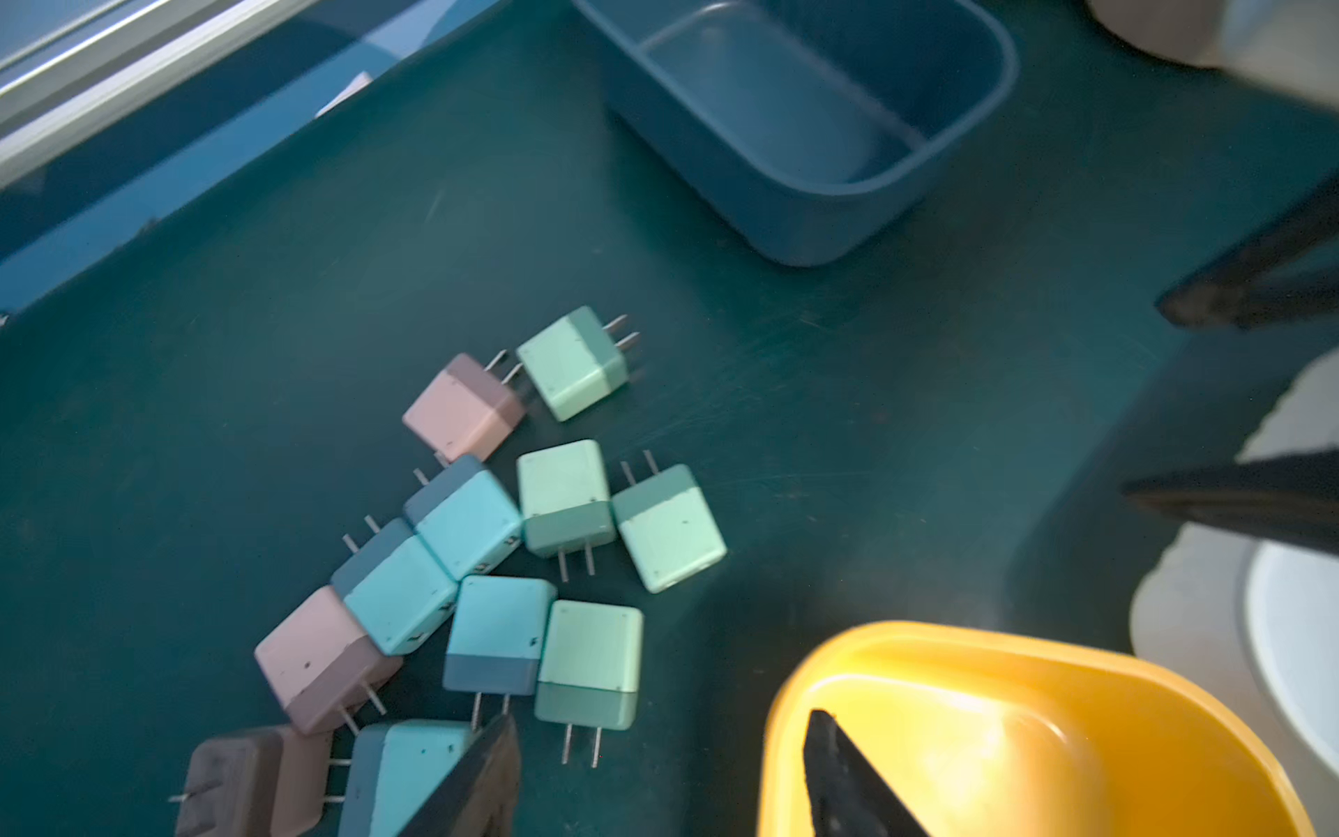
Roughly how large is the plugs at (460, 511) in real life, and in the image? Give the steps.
Real size ~ 4.7 cm
Edges: (435, 477), (498, 562)
Size in pixels = sqrt((498 - 435)**2 + (562 - 477)**2) = 106 px
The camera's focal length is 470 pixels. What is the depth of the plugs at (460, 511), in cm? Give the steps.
Depth = focal length * real size / size in pixels = 470 * 4.7 / 106 = 20.8 cm
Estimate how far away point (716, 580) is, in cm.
22.4
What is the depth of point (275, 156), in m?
0.317
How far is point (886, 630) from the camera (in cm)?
15.8
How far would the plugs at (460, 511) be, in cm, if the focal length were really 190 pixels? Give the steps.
Depth = focal length * real size / size in pixels = 190 * 4.7 / 106 = 8.4 cm
